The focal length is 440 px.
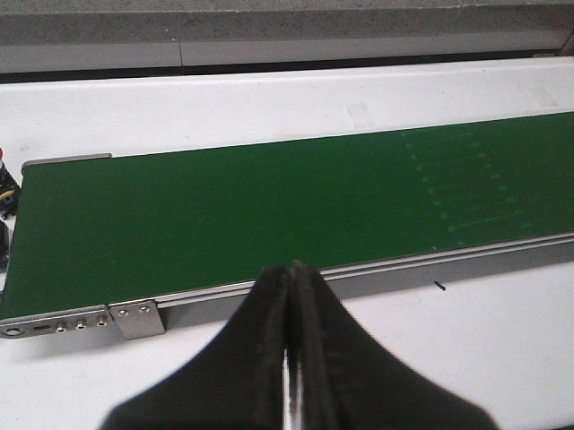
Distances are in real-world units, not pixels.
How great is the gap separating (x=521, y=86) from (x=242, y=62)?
405 millimetres

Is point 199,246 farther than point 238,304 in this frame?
No

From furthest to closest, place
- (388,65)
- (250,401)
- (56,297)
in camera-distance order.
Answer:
(388,65)
(56,297)
(250,401)

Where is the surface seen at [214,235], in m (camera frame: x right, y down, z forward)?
(-0.062, 0.034, 0.376)

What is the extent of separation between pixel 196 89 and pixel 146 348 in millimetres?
339

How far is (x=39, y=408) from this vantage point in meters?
0.35

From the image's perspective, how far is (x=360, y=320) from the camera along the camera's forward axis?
0.41 meters

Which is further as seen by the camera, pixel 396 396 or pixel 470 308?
pixel 470 308

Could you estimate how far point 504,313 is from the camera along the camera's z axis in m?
0.43

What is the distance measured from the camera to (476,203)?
41.8 centimetres

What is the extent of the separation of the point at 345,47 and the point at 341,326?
0.58 meters

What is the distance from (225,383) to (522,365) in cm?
41.7

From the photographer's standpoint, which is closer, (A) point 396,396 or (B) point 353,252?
(A) point 396,396

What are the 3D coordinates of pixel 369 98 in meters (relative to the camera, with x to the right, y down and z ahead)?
(0.112, -0.131, 0.602)

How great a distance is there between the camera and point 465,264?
45.7cm

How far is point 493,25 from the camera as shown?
0.62 m

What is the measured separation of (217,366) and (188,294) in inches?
11.30

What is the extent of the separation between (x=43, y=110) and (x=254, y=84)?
26.1cm

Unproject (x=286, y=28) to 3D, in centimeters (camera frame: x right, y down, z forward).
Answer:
(-0.2, -21.5, 56.9)

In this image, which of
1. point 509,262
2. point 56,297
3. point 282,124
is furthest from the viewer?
point 282,124

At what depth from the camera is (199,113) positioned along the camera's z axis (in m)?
0.56

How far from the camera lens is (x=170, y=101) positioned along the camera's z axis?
56.4cm

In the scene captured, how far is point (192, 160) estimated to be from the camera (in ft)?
1.39
